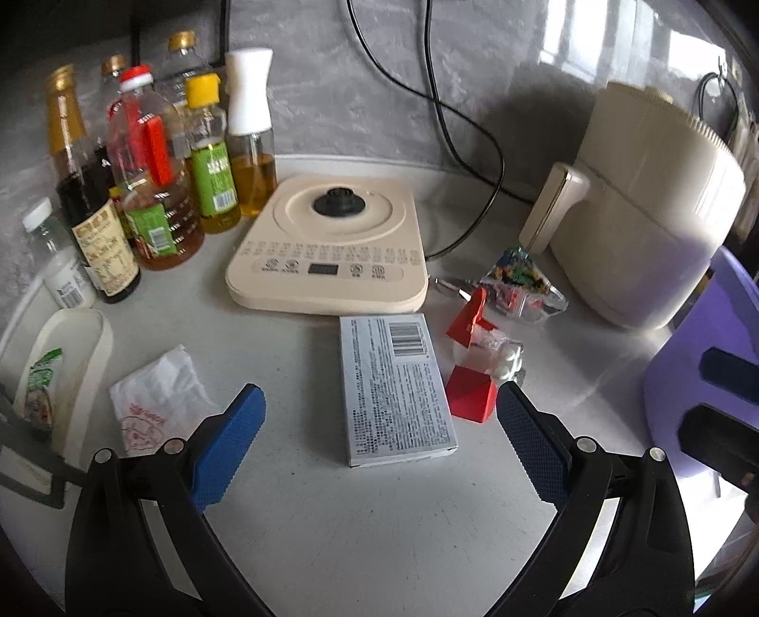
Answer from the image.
I'd like to know the width of the flat grey box at (x=397, y=387). [mm]
63 mm.
Tell me the distance from the camera to the flat grey box at (x=397, y=387). [mm]
175 mm.
distance from the cream hotplate at (x=332, y=247) to the flat grey box at (x=397, y=387) in mm?
141 mm.
need distance the table at (x=370, y=532) to the crumpled white bag at (x=154, y=399)
[mm]
168 mm.
